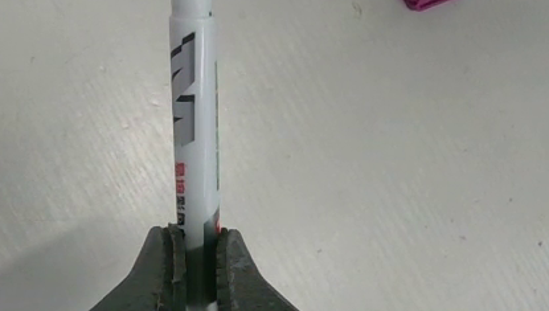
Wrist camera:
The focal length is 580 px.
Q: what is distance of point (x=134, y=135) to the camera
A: 8.6 inches
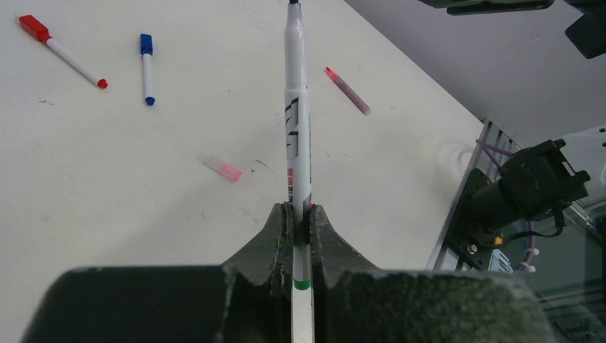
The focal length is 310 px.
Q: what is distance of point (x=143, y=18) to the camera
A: 15.7 inches
